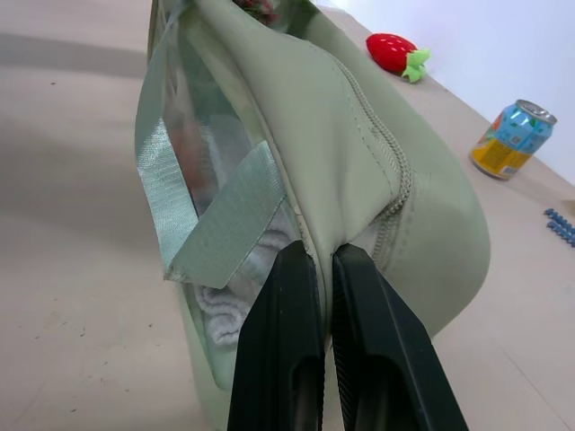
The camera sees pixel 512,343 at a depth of 26.1 cm.
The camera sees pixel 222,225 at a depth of 11.3 cm.
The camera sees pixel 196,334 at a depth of 19.9 cm.
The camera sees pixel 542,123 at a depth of 41.5 cm.
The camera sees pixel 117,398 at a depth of 16.6 cm.
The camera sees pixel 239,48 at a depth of 12.0 cm.
